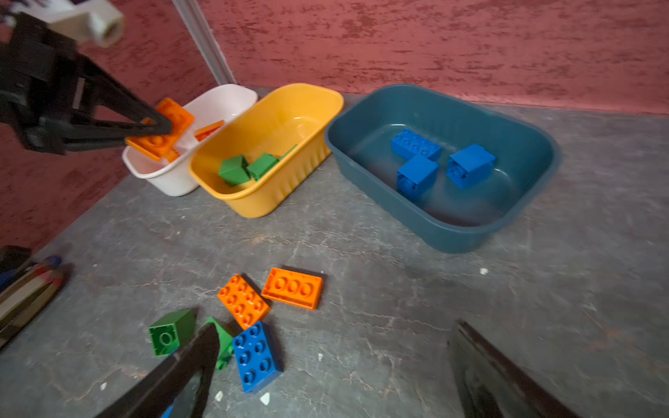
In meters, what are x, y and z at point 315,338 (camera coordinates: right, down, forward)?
(-0.015, 0.129, 0.238)

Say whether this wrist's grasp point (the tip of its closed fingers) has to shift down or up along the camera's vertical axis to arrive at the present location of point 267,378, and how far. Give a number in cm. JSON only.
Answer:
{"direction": "down", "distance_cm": 9.9}

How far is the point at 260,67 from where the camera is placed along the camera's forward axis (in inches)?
24.18

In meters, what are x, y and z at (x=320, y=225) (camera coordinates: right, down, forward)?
(-0.014, 0.028, 0.318)

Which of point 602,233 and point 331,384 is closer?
point 331,384

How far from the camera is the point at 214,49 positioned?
63.2 cm

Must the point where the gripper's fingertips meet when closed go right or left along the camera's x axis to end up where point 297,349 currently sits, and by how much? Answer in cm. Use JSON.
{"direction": "left", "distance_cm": 3.2}

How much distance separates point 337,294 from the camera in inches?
10.21

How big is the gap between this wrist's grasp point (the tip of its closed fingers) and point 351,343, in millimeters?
156

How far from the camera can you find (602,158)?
0.28 m

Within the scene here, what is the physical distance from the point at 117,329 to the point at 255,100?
37.7cm

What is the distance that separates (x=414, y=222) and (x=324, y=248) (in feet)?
0.37

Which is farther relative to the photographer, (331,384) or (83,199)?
(83,199)

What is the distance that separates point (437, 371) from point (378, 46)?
468 millimetres

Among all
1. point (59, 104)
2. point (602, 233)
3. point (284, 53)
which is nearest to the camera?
point (59, 104)

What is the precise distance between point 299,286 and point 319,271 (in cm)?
2.9

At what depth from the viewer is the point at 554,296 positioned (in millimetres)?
215

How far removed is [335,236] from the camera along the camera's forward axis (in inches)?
11.93

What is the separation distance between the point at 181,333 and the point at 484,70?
0.55 metres

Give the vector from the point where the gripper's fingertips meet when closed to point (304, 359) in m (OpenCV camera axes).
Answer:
(-0.024, 0.093, 0.135)

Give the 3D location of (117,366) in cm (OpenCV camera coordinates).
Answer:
(-24.0, 17.4, 26.6)

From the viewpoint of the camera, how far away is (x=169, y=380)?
69 millimetres

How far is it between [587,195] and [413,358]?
0.26m

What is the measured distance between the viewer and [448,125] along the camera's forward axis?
1.080 ft

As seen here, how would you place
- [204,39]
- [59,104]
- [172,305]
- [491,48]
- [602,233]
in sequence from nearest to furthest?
[59,104], [602,233], [172,305], [491,48], [204,39]

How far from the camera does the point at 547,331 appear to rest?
0.661ft

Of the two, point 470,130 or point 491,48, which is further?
point 491,48
